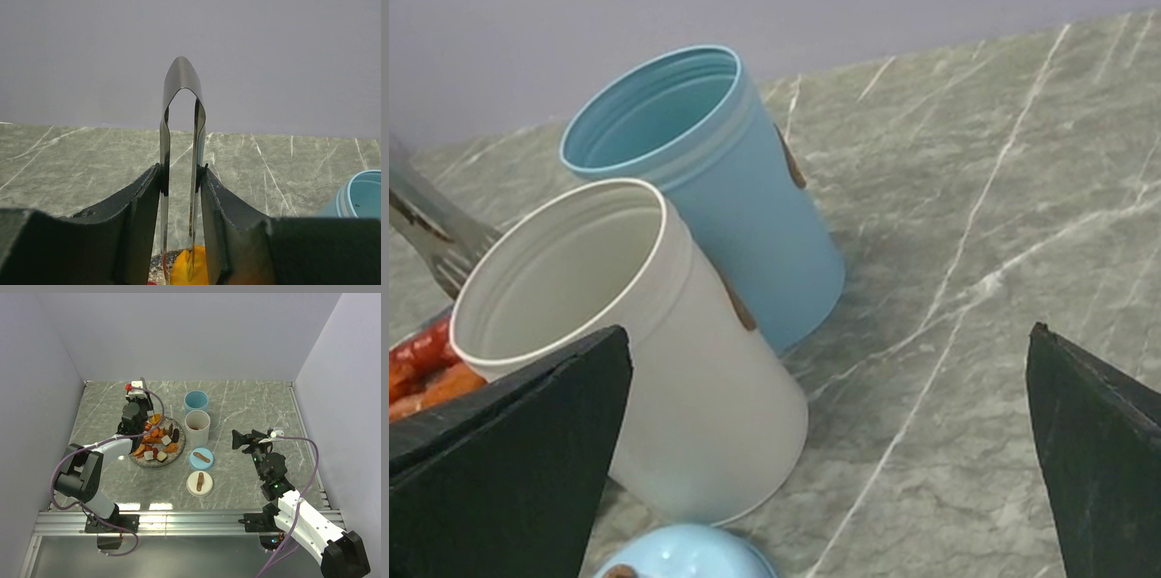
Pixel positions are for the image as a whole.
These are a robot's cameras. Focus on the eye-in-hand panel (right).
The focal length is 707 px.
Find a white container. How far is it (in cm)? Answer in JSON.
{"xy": [710, 407], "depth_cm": 31.6}
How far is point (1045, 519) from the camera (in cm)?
31.0
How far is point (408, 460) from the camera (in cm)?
7.9
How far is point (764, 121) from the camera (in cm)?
37.6
